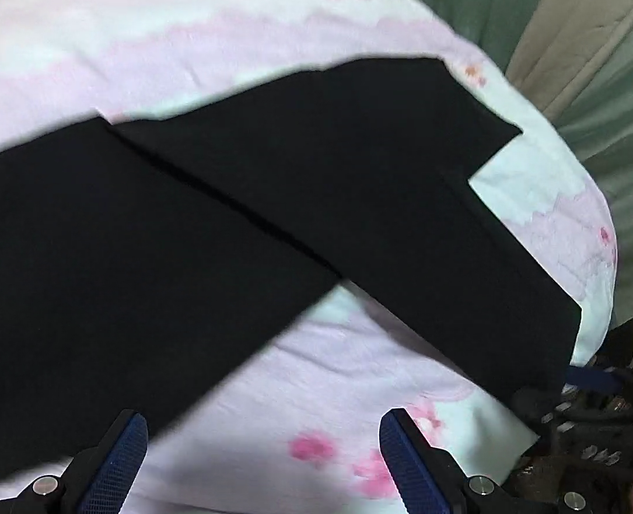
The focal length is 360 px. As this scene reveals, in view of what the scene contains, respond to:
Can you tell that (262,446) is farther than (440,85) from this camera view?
No

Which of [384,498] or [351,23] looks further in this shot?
[351,23]

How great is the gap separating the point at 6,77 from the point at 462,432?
0.583m

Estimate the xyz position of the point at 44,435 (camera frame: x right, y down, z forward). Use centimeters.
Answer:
(-16.8, 10.6, 15.6)

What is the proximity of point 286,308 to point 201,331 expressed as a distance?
0.061m

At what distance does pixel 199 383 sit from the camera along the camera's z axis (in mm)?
205

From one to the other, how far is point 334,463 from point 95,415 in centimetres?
16.5

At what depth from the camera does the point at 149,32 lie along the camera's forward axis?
0.337 metres

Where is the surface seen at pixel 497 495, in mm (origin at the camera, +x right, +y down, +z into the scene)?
(47, 53, 65)

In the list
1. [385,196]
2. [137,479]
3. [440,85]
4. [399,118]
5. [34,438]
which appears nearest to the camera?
[34,438]

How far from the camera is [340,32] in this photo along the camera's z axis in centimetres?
43.0

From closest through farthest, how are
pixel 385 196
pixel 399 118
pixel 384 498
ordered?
pixel 384 498, pixel 385 196, pixel 399 118

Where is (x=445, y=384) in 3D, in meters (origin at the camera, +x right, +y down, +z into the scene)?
(0.111, 0.101, 0.273)

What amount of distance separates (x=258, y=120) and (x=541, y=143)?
44.7cm

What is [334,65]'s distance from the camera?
391 millimetres

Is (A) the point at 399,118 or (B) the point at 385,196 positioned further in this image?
(A) the point at 399,118

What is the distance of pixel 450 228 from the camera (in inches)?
13.11

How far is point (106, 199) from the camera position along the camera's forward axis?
0.240 m

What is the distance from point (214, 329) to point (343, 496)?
148 mm

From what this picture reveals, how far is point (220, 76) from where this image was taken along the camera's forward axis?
339 mm

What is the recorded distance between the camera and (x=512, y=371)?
0.943 ft

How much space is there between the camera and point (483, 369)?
0.908 feet

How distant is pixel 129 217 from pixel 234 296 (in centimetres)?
10.0
